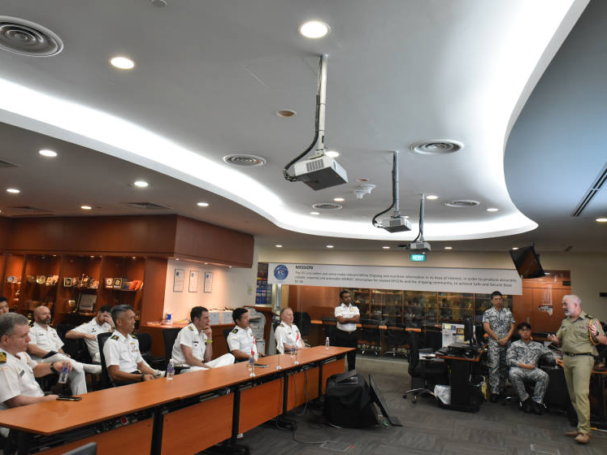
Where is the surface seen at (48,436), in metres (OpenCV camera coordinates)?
(-1.39, 1.14, 2.48)

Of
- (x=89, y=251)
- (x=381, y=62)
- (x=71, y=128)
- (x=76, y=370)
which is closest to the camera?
(x=381, y=62)

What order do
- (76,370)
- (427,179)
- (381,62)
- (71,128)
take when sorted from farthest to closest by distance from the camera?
(427,179) > (76,370) > (71,128) > (381,62)

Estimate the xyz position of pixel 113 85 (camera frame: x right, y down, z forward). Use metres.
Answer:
(-1.55, -1.16, 3.74)

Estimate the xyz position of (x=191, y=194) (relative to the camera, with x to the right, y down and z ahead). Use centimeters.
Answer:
(-151, -44, 622)

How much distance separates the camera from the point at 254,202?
7.86 metres

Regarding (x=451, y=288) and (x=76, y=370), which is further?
(x=451, y=288)

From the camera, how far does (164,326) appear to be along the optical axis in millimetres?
7771

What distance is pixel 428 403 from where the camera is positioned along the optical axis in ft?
23.1

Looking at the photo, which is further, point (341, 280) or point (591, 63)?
point (341, 280)

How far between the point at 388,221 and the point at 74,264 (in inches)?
256

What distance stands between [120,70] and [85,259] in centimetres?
654

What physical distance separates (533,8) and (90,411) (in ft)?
11.6

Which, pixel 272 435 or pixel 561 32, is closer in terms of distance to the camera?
pixel 561 32

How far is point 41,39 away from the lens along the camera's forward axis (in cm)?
304

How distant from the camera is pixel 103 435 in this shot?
2792 mm

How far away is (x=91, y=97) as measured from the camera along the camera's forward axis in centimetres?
399

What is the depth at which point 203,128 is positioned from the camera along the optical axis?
15.4ft

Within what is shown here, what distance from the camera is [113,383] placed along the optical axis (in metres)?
4.24

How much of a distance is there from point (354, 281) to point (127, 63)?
8.66m

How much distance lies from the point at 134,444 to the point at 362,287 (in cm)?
854

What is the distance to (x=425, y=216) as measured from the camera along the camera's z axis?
908 cm

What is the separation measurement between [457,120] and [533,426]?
4.23 m
